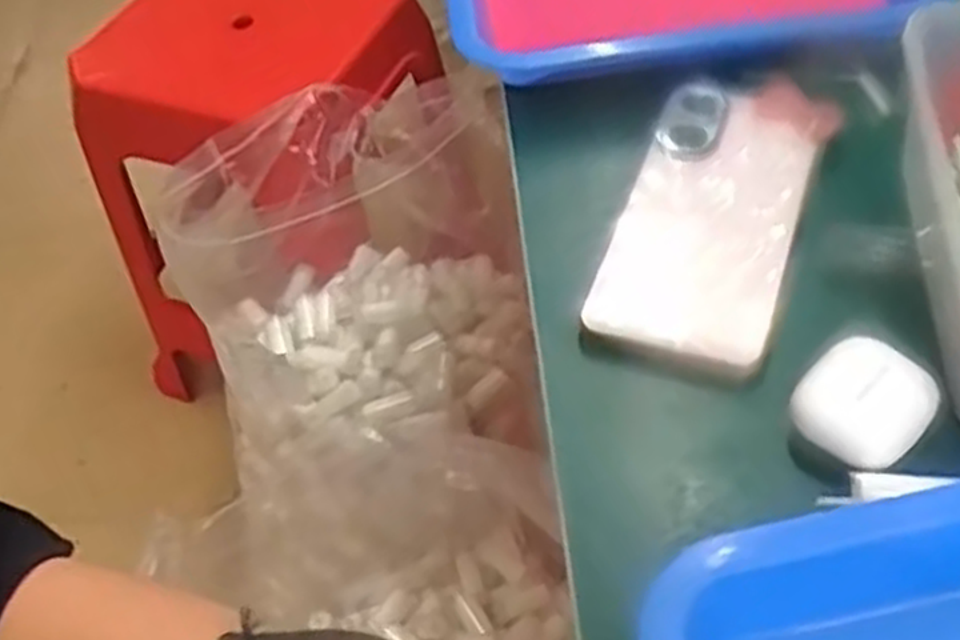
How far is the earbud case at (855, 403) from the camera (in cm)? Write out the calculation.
Edge pixels: (809, 368), (918, 442)
Real size across the line of sight ≈ 4.9 cm
Apparent size = sqrt((918 - 809)^2 + (442 - 368)^2) = 132 px
Focal length ≈ 980 px
Depth = focal length * real size / apparent size = 980 * 4.9 / 132 = 36.4 cm
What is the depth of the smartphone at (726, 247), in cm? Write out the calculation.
Edge pixels: (778, 75), (662, 365)
Real size across the line of sight ≈ 14.4 cm
Apparent size = sqrt((778 - 662)^2 + (365 - 75)^2) = 312 px
Depth = focal length * real size / apparent size = 980 * 14.4 / 312 = 45.2 cm
